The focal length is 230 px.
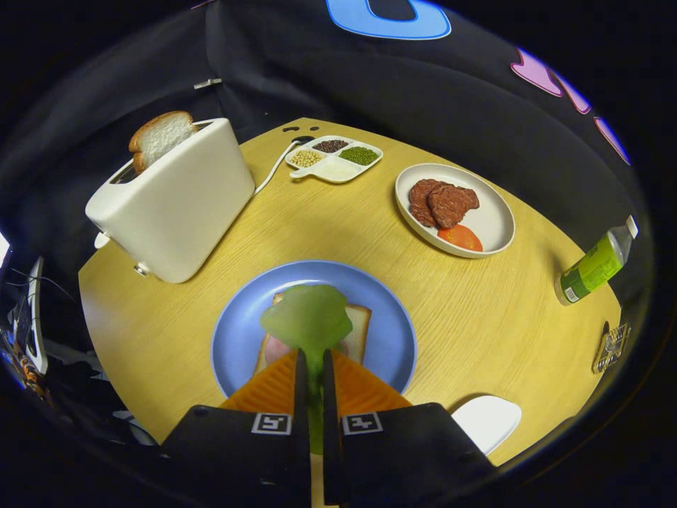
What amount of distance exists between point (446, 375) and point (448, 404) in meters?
0.041

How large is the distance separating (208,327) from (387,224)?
283 millimetres

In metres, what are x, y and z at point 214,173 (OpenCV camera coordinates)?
(-0.151, -0.118, 0.241)

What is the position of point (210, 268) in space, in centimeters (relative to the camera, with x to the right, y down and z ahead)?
(-17.3, 2.1, 28.0)

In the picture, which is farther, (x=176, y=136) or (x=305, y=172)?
(x=305, y=172)

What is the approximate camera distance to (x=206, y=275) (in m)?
0.273

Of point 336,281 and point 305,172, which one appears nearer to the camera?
point 336,281

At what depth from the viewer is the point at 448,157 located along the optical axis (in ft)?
1.533

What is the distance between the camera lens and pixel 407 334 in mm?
206

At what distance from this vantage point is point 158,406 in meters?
0.156

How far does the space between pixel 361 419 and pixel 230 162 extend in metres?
0.328

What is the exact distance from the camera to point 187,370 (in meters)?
0.196

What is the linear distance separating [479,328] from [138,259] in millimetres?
410

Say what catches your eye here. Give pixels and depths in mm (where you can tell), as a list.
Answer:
- blue plate (396, 331): 218 mm
- tomato slice (461, 237): 296 mm
- white toaster (174, 204): 199 mm
- green-labelled bottle (597, 264)
- leafy greens (308, 319)
- white tray (491, 219): 324 mm

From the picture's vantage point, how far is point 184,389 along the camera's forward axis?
17.9 cm

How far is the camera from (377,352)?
212mm

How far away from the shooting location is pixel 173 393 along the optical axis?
17.3 centimetres

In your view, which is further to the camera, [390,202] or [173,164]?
[390,202]
